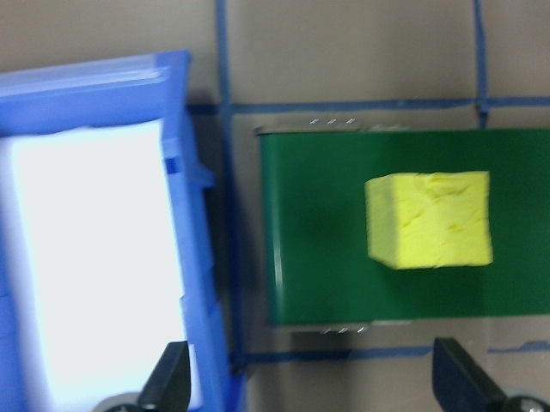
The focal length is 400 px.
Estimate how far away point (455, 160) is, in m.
0.304
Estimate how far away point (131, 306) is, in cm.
33.8
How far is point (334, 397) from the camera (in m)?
0.374
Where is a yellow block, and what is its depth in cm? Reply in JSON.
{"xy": [426, 219], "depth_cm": 25.2}
